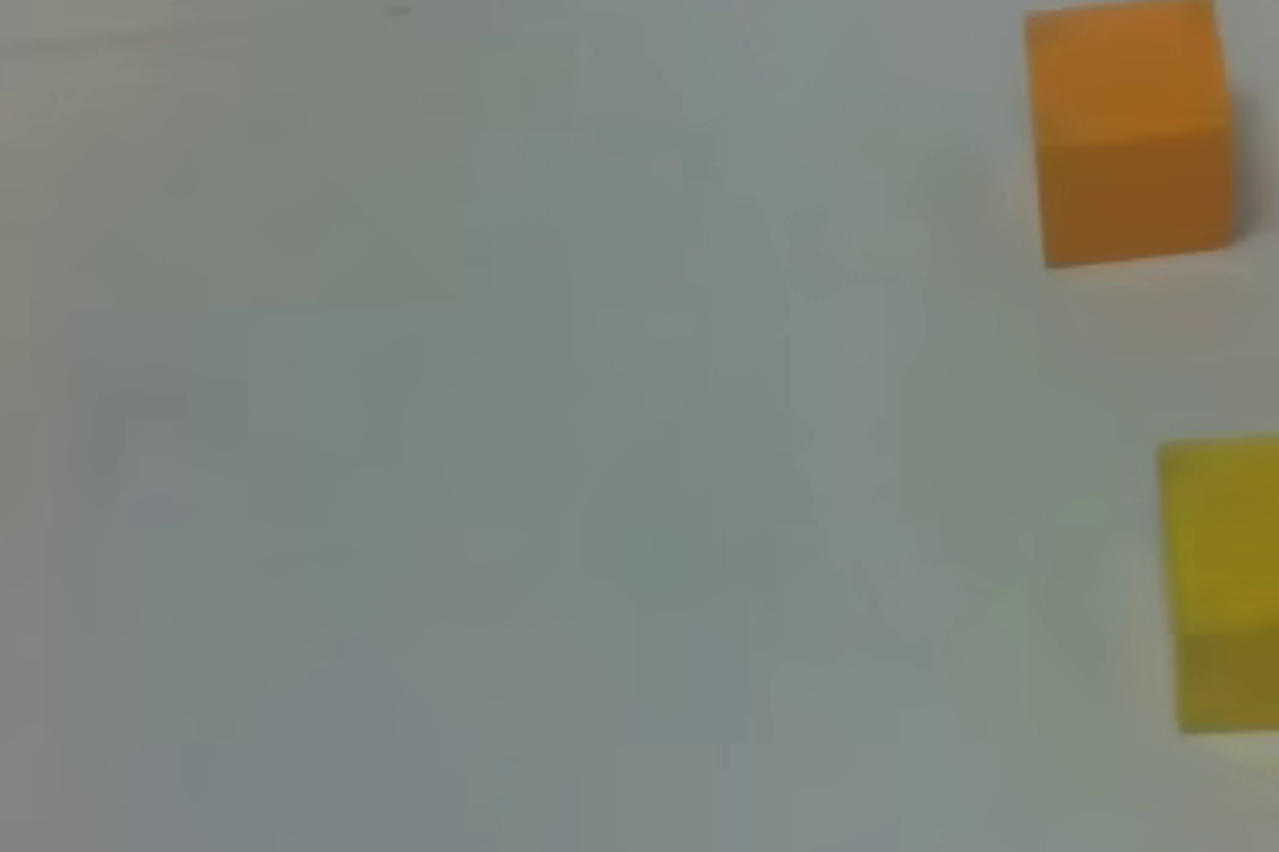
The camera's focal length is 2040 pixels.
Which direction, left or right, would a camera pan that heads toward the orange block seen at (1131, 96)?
Right.
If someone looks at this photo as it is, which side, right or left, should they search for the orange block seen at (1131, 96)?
Right.
